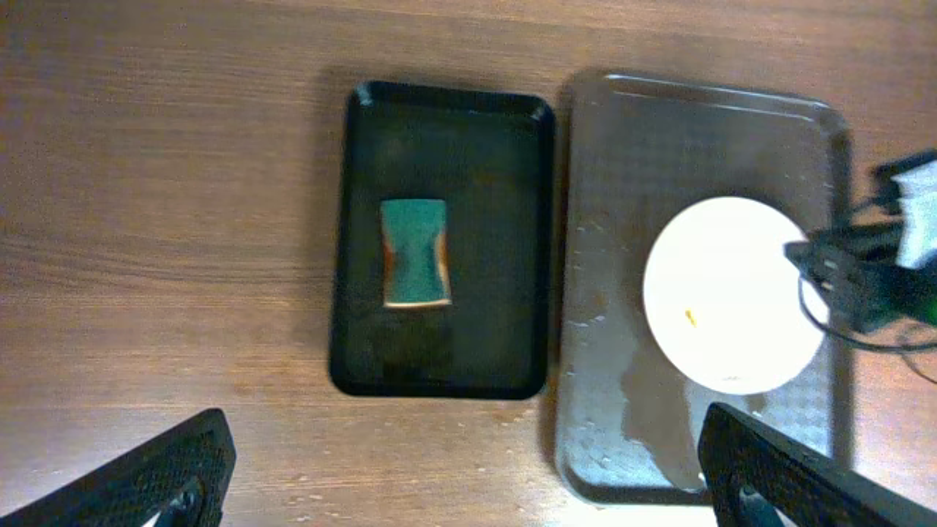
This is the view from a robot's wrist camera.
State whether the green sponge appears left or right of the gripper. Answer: Left
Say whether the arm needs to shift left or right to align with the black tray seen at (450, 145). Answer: Left
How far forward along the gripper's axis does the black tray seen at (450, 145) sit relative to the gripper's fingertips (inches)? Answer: About 15 inches
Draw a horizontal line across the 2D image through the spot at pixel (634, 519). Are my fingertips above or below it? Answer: Above
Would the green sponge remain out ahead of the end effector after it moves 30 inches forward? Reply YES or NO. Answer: NO
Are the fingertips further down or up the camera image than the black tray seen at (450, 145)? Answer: Down
